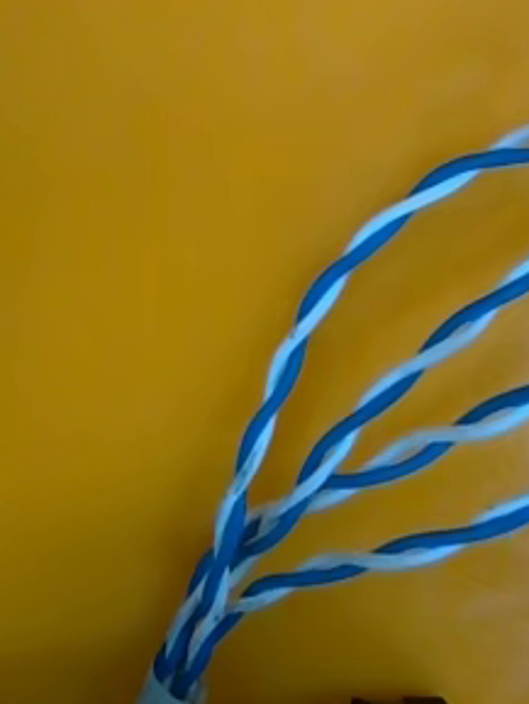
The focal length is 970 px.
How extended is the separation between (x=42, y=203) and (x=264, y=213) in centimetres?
1.8

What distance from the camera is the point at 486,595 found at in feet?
0.335

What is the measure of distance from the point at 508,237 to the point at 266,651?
49 mm

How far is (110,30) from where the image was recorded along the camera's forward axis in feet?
0.231

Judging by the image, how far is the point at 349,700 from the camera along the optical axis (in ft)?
0.351

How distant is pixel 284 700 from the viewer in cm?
10.6

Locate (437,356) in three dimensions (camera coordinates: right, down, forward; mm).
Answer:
(14, 0, 84)

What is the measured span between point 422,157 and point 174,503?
3.9 centimetres

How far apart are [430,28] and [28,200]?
0.112ft

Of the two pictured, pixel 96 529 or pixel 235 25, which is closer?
pixel 235 25

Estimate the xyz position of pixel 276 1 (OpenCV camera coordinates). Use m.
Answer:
(0.001, -0.026, 0.071)

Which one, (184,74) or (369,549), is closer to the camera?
(184,74)

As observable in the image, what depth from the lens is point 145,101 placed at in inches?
2.88

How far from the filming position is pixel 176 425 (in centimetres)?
8.8

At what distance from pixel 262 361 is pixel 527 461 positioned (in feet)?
0.090

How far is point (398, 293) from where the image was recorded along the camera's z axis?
0.275 feet

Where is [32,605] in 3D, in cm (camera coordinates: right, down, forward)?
(-2.3, 2.5, 9.6)

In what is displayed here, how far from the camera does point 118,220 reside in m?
0.078

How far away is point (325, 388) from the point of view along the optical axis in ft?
0.286
